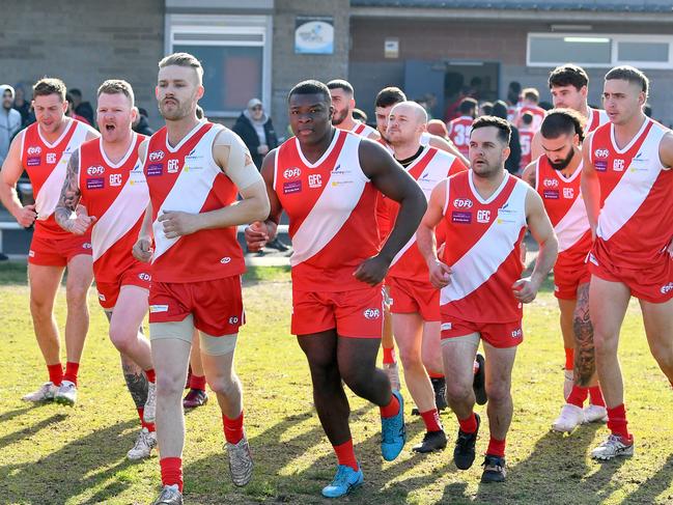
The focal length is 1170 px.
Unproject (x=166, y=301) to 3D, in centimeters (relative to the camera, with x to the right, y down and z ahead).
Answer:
(-95, 27, 652)

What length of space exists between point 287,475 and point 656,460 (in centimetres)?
241

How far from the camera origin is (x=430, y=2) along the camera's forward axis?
25188 mm

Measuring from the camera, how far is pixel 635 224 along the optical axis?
762cm

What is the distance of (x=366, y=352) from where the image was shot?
21.9 ft

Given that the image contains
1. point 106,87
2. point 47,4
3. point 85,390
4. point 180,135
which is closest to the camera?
point 180,135

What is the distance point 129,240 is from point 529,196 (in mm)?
2691

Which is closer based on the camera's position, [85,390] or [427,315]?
[427,315]

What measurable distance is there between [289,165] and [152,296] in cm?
109

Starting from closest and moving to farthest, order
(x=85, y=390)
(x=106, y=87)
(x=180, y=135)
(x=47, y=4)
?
(x=180, y=135)
(x=106, y=87)
(x=85, y=390)
(x=47, y=4)

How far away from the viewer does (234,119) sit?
24.7 metres

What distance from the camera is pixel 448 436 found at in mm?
8242

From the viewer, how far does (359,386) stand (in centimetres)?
668

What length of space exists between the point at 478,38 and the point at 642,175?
19.2 m

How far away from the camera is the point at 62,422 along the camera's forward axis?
8578 millimetres

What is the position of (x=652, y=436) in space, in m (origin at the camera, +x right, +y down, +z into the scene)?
(2.23, 1.30, 8.27)

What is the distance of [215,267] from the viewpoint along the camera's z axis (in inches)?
260

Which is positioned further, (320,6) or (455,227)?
(320,6)

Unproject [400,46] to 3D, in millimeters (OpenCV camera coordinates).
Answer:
(1439, -4619, 26219)

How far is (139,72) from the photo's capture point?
24.3 meters

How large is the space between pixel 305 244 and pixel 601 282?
215cm

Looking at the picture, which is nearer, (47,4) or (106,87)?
(106,87)

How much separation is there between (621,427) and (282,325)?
19.1ft
